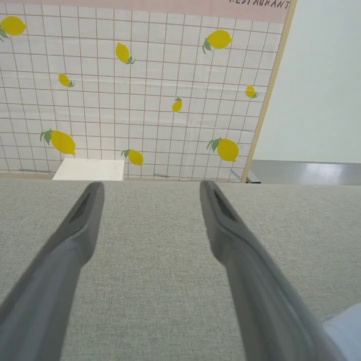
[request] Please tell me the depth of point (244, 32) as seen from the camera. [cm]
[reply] About 72.7 cm from the camera.
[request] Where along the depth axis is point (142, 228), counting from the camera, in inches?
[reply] Roughly 11.1 in.
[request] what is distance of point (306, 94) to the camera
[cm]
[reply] Close to 105.5 cm.
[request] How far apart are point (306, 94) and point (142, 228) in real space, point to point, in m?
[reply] Looks like 1.033 m.
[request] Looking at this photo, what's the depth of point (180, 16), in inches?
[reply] 26.5 in from the camera.
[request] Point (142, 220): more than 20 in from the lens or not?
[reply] Nope.
